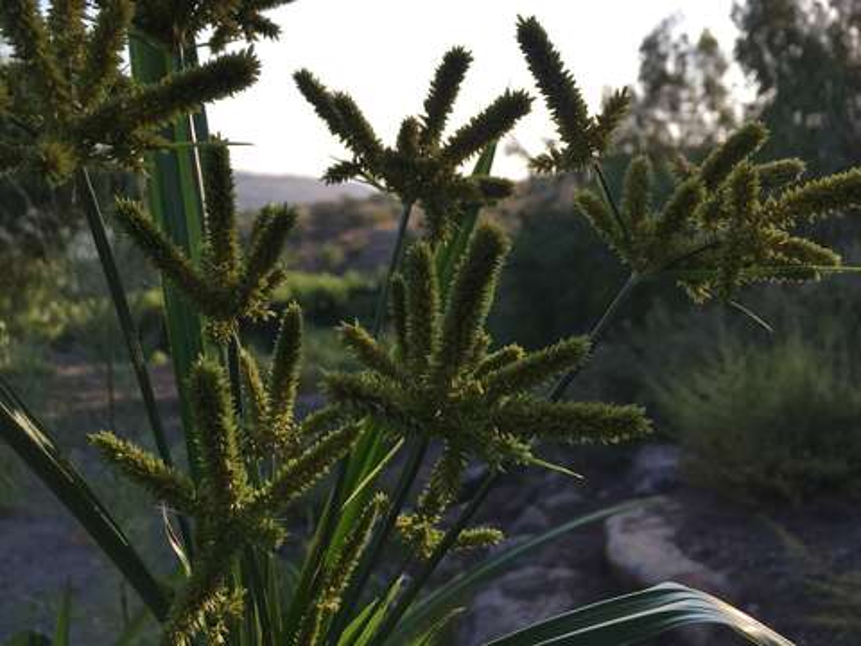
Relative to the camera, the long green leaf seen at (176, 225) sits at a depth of 56.2 centimetres.
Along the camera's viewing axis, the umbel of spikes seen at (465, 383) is 43.6 centimetres out.
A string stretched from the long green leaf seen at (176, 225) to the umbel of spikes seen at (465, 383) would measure 16.7 centimetres.
